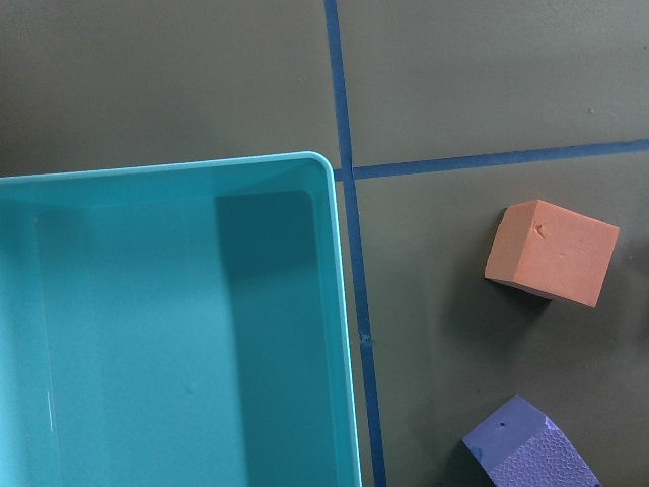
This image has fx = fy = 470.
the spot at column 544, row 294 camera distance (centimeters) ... 35
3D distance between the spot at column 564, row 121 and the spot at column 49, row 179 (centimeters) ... 38
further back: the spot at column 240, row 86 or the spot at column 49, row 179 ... spot at column 240, row 86
